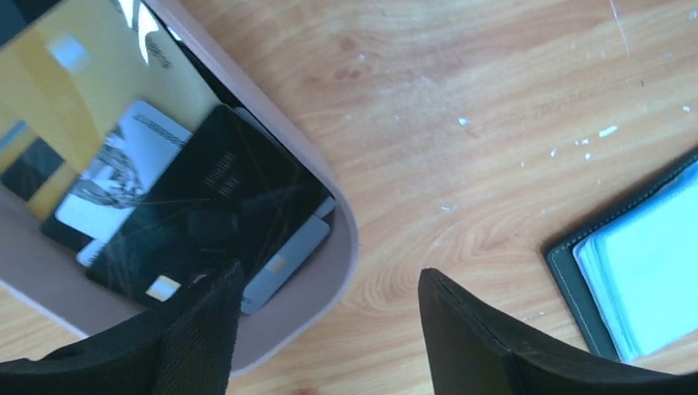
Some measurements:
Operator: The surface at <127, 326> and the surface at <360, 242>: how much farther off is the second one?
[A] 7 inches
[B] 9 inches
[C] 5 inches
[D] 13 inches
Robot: C
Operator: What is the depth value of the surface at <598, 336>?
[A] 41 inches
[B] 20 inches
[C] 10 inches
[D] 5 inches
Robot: C
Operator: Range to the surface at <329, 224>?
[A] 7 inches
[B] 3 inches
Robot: A
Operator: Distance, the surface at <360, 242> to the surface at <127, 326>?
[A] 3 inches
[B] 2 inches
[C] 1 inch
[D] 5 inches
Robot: D
